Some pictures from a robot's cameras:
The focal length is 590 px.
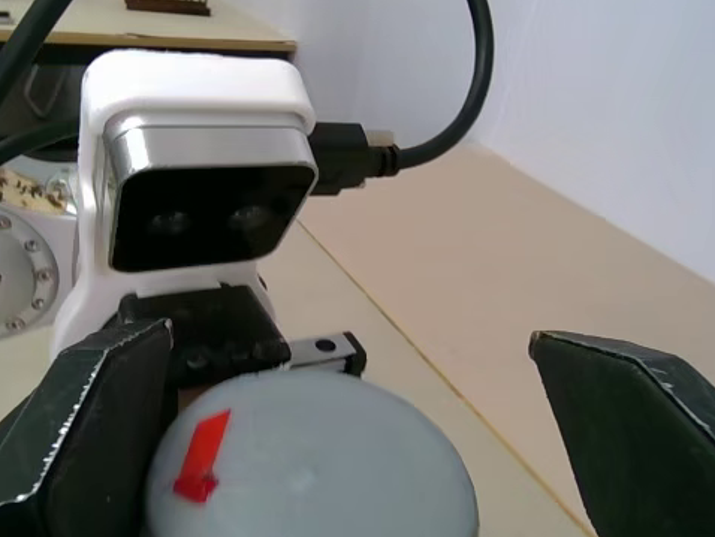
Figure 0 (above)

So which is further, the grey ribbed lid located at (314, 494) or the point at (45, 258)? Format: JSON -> {"estimate": "point at (45, 258)"}
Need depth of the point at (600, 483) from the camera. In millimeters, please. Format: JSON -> {"estimate_mm": 85}
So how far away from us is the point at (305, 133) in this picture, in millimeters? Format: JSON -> {"estimate_mm": 126}
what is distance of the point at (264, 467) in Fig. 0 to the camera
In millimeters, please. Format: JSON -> {"estimate_mm": 85}
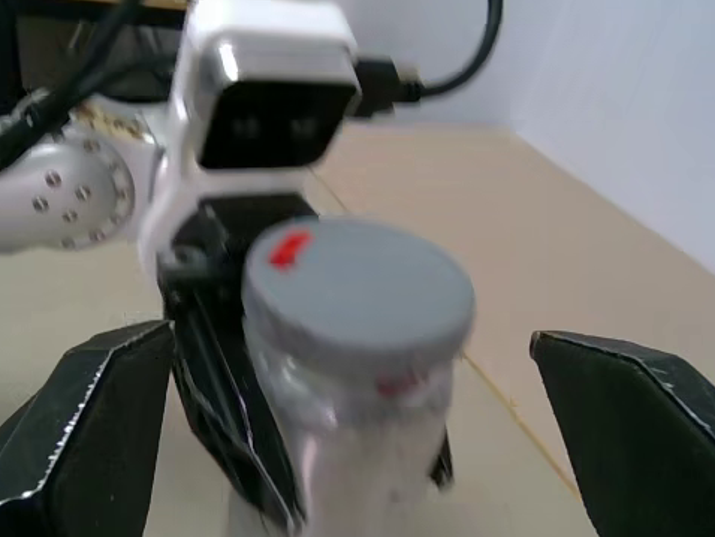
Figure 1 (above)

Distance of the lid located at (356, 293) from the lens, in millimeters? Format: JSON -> {"estimate_mm": 119}
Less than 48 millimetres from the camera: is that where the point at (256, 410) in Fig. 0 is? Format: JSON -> {"estimate": false}
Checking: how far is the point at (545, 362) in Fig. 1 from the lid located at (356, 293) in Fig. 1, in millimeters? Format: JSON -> {"estimate_mm": 37}
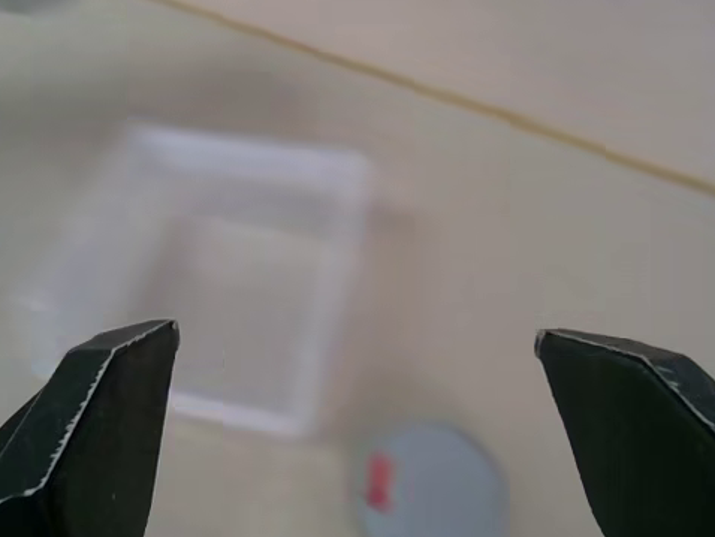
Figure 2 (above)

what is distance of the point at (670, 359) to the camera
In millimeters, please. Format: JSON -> {"estimate_mm": 78}
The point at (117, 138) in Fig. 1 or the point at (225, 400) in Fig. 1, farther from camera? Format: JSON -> {"estimate": "point at (117, 138) in Fig. 1"}
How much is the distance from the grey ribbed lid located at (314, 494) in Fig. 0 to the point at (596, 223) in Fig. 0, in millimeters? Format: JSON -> {"estimate_mm": 747}
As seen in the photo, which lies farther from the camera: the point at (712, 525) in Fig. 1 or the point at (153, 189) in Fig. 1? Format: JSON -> {"estimate": "point at (153, 189) in Fig. 1"}
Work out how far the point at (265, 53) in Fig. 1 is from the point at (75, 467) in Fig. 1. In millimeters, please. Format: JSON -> {"estimate_mm": 112}
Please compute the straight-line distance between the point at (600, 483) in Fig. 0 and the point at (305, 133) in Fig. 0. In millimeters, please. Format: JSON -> {"estimate_mm": 85}
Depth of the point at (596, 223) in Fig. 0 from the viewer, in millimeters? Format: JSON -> {"estimate_mm": 761}
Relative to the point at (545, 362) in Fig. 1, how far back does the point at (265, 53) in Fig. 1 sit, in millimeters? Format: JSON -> {"estimate_mm": 42}
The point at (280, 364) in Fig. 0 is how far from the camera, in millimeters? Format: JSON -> {"estimate_mm": 145}
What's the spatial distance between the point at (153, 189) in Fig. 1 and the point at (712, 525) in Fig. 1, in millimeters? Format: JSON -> {"estimate_mm": 215}
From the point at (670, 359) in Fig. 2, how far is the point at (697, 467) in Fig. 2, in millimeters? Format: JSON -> {"estimate_mm": 15}
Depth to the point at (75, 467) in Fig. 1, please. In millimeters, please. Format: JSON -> {"estimate_mm": 60}
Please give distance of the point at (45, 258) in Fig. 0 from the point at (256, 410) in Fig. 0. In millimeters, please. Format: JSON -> {"estimate_mm": 136}
